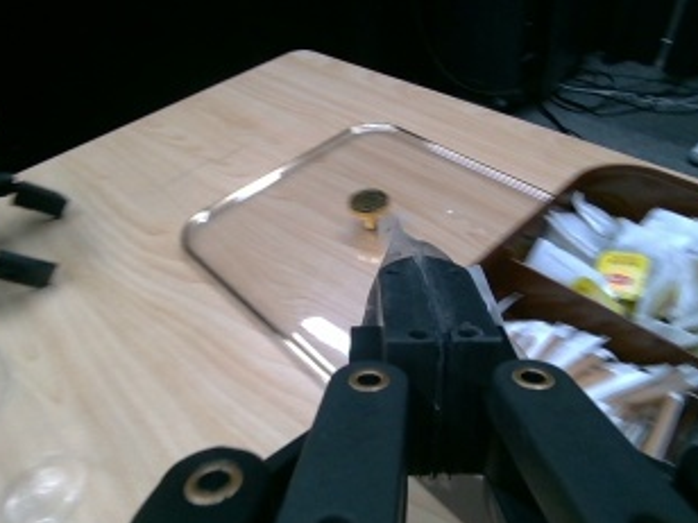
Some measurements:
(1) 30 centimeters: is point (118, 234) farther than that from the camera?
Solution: yes
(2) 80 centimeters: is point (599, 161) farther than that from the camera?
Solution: no
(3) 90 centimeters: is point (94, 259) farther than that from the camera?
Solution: no
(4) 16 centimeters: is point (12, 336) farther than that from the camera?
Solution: yes
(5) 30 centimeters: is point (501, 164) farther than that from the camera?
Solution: yes
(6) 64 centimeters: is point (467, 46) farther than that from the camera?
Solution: yes
